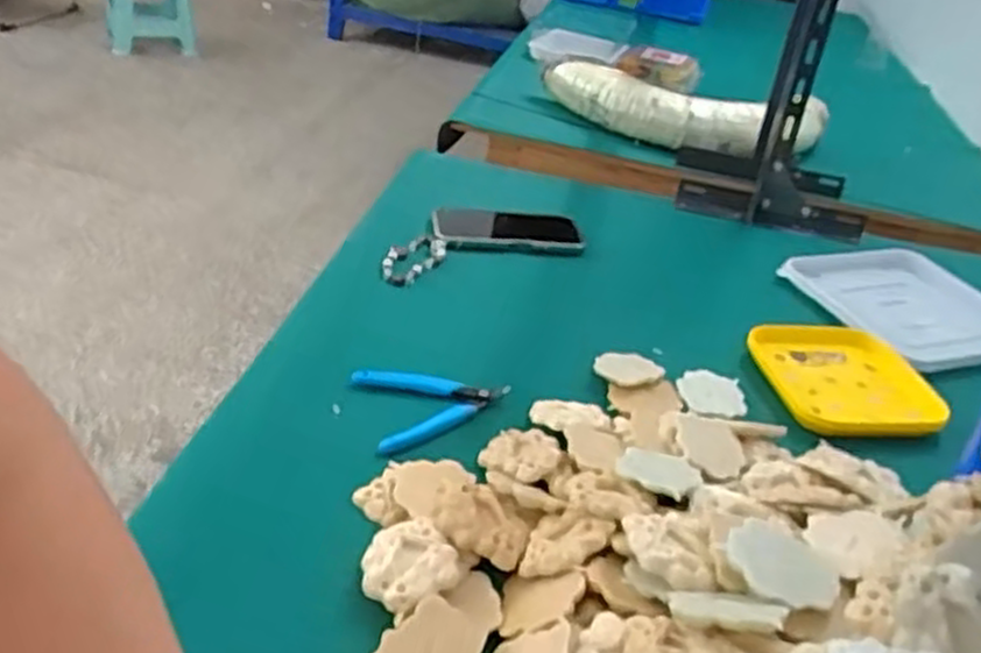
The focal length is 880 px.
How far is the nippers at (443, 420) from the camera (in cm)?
71.1
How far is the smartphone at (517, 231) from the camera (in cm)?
101.2
